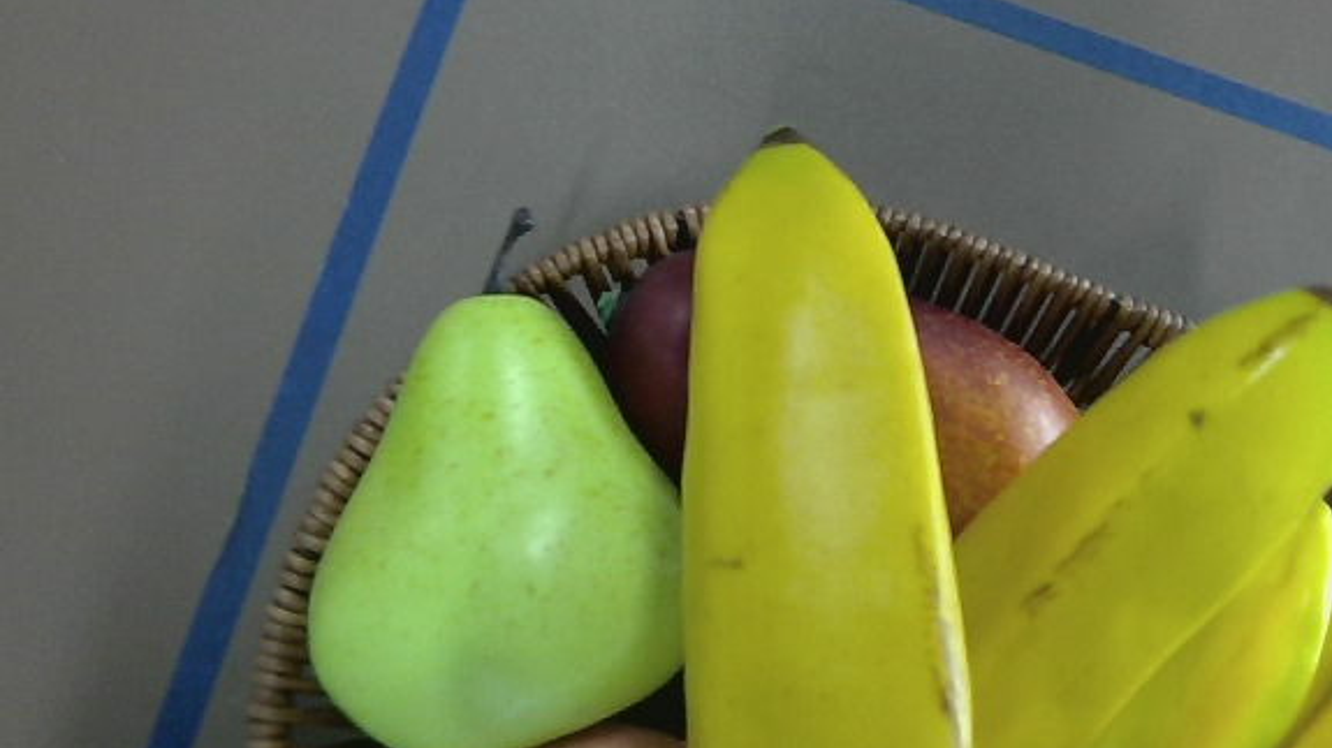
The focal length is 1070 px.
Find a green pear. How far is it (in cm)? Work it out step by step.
Position in the image: (501, 526)
Edge pixels: (309, 654), (639, 443)
Size in the image = sqrt((639 - 309)^2 + (654 - 443)^2) = 392 px
Real size: about 6.9 cm
Depth = focal length * real size / size in the image = 1070 * 6.9 / 392 = 18.8 cm
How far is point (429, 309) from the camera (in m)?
0.293
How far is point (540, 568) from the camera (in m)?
0.180
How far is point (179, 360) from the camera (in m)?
0.285
